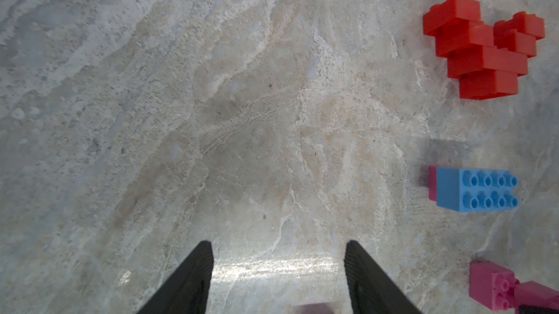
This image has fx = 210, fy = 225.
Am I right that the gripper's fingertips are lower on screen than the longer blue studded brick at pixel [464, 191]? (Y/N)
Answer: Y
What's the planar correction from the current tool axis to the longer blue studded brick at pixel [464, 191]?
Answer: 14.6 centimeters right, then 2.9 centimeters down
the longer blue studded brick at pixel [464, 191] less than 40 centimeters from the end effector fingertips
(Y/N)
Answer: Y
